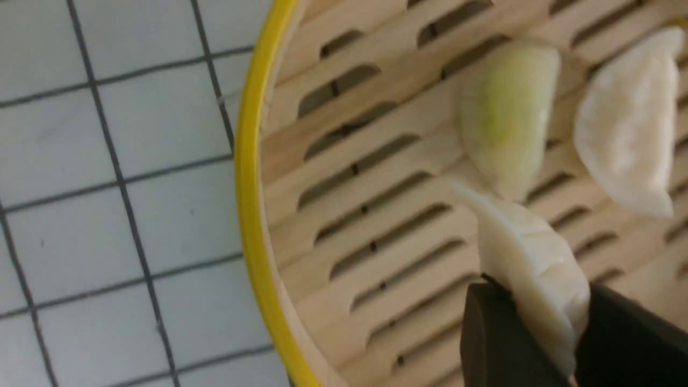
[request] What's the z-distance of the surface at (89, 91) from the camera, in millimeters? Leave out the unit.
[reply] 208
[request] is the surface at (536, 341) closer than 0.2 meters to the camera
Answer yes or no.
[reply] yes
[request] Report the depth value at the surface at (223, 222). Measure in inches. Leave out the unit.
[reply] 8.4
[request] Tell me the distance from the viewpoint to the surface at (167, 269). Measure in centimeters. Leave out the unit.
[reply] 21.4
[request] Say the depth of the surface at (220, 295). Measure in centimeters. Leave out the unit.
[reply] 21.6
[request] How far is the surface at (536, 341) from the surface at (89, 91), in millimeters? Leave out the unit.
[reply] 201
